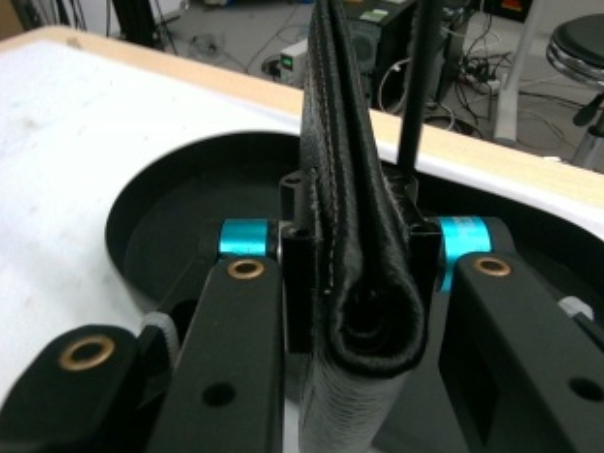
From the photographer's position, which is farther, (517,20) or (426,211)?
(517,20)

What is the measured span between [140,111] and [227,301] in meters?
0.363

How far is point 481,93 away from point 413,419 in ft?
5.795

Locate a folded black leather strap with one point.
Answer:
[351,190]

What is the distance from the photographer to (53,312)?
0.230 m

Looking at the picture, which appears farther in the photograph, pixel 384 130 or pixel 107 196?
pixel 384 130

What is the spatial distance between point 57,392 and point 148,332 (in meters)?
0.020

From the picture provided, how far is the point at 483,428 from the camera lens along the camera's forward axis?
67mm

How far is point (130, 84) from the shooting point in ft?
1.397

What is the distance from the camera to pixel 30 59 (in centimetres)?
47.7

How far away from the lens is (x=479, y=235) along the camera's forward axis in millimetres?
87

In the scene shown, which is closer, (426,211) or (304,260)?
(304,260)

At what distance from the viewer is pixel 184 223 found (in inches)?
10.79

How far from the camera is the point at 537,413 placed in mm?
49

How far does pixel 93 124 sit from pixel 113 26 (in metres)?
2.129

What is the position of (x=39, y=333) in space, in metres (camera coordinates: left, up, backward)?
(0.136, -0.056, -0.220)

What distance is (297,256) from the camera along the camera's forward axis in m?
0.087

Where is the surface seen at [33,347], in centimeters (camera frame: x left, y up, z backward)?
(13.6, -6.1, -21.5)
